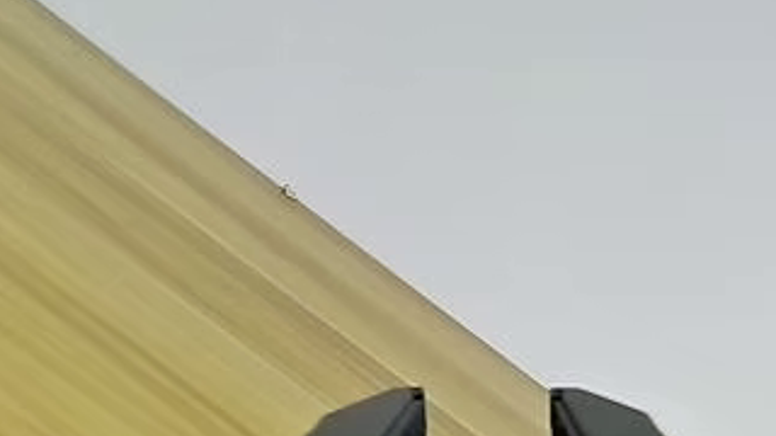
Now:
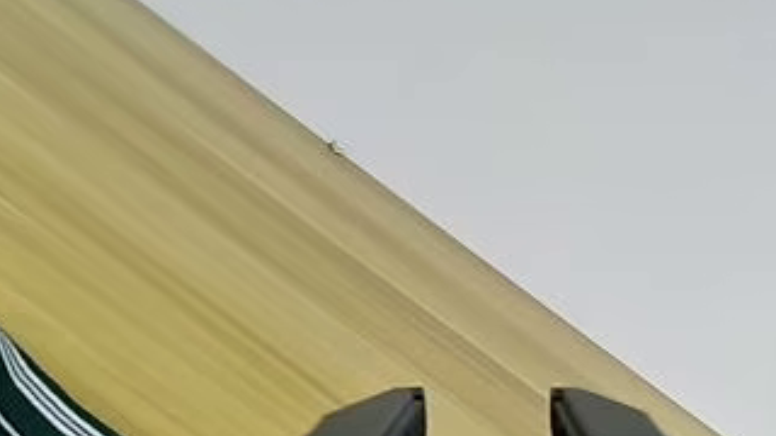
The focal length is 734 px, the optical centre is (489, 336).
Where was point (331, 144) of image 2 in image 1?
[283, 187]
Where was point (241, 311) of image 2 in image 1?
[175, 361]
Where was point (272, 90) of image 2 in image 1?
[225, 134]
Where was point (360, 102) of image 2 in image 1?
[311, 148]
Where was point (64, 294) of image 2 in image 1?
out of view
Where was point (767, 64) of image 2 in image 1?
[702, 122]
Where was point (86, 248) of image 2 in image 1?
[17, 299]
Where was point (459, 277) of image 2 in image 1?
[406, 321]
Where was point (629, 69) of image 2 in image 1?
[572, 123]
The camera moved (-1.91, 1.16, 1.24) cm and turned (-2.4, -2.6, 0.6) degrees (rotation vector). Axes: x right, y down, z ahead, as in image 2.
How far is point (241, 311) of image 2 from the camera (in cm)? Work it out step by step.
Same point in image 1: (175, 361)
Lens distortion: small
Without the rotation = (175, 361) rotated by (2.4, 2.6, -0.6) degrees = (214, 333)
Parallax in x = 214 - 241 = -27 px
Pixels from centre = 214 - 489 = -275 px
Depth = (focal length * move right - pixels from centre * move ahead) / parallax = (734 * (-1.91) - (-275) * 1.24) / (-27) = (-1401.94 - (-341)) / (-27) = -1060.94 / (-27) = 39.3 cm
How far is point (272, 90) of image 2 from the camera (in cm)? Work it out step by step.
Same point in image 1: (225, 134)
Lens distortion: small
Without the rotation = (225, 134) rotated by (2.4, 2.6, -0.6) degrees = (257, 106)
Parallax in y = 106 - 90 = 16 px
Pixels from centre = 106 - 336 = -230 px
Depth = (focal length * move down - pixels from centre * move ahead) / parallax = (734 * 1.16 - (-230) * 1.24) / 16 = (851.44 - (-285.2)) / 16 = 1136.64 / 16 = 71.0 cm
